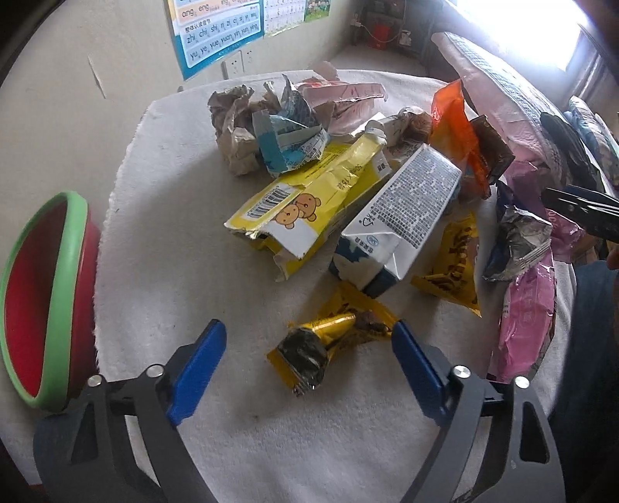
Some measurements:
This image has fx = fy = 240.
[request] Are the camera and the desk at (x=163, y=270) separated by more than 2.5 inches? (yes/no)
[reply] Yes
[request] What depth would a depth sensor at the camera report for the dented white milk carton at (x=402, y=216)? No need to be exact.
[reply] Approx. 5 inches
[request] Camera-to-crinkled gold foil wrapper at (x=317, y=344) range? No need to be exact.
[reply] Approx. 4 inches
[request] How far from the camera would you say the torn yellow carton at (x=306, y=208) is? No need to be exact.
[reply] Approx. 4 inches
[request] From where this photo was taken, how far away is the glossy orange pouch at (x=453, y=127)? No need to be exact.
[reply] Approx. 6 inches
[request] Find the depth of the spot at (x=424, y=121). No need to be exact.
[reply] Approx. 7 inches
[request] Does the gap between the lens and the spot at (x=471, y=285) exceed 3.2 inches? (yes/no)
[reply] Yes
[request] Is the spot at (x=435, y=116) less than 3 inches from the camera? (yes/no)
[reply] No
